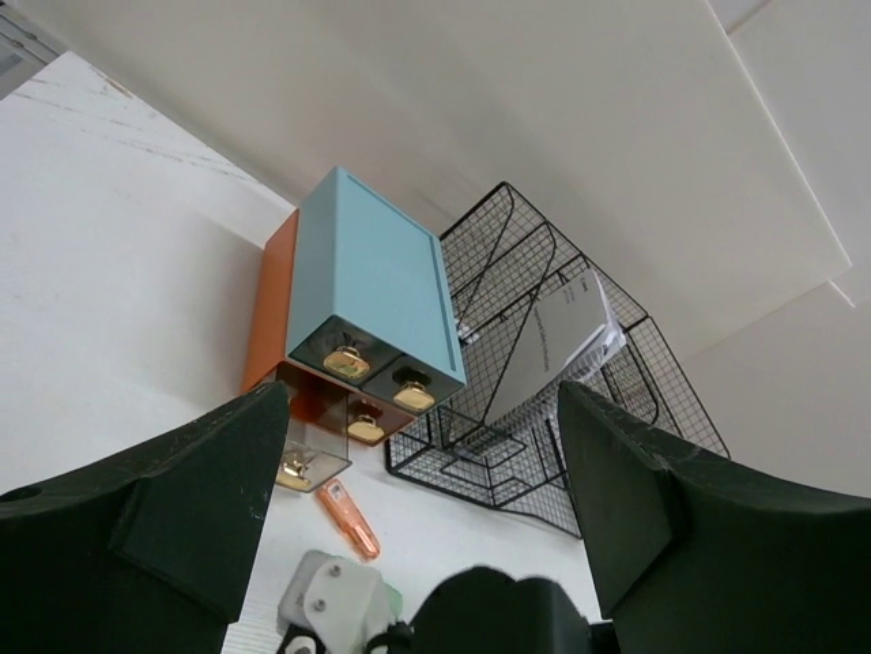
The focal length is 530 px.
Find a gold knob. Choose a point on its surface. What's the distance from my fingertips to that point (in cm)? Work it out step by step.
Where the fingertips would meet: pixel (418, 392), depth ≈ 14.9 cm
Gold knob: pixel (346, 361), depth ≈ 45.8 cm
Forward = object depth − fingertip depth = 45.8 − 14.9 = 30.9 cm
Right of the fingertips ≈ -7.4 cm
Down from the fingertips ≈ 0.7 cm
Total distance = √(forward² + right² + down²) = √(30.9² + (-7.4)² + 0.7²) = 31.8 cm
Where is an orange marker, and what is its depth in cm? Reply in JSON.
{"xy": [331, 493], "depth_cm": 50.0}
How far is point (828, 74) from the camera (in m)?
0.70
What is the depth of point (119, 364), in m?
0.43
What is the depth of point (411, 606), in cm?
51.2
